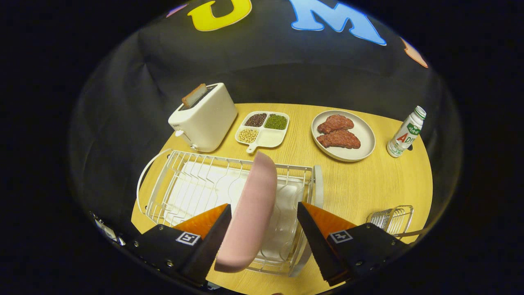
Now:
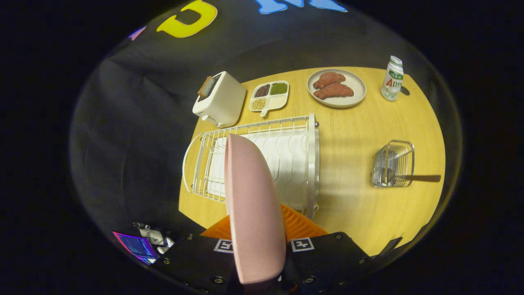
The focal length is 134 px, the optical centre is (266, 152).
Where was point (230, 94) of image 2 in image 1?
[217, 112]
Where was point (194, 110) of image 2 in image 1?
[170, 120]
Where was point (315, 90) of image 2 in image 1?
[319, 134]
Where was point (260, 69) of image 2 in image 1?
[262, 93]
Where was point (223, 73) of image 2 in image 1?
[220, 84]
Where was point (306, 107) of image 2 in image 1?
[303, 153]
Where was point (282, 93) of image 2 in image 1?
[279, 129]
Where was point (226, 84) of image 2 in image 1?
[218, 99]
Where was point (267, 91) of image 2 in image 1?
[261, 122]
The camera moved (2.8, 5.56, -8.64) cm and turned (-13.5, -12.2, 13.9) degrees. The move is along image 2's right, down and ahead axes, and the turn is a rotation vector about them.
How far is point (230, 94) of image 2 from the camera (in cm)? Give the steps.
Same point in image 1: (217, 112)
Lens distortion: too large to triangulate
Depth by eye ~ 44.2 cm
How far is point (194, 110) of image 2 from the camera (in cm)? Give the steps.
Same point in image 1: (170, 120)
Lens distortion: too large to triangulate
Depth by eye ~ 42.1 cm
